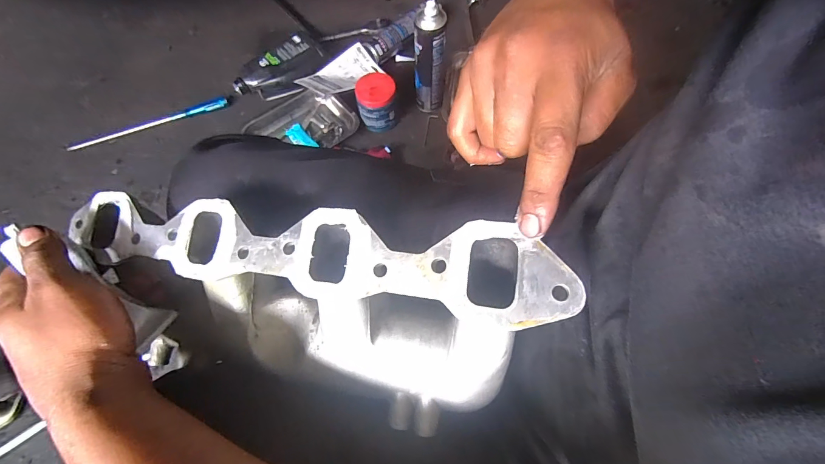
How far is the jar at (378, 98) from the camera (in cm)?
85.7
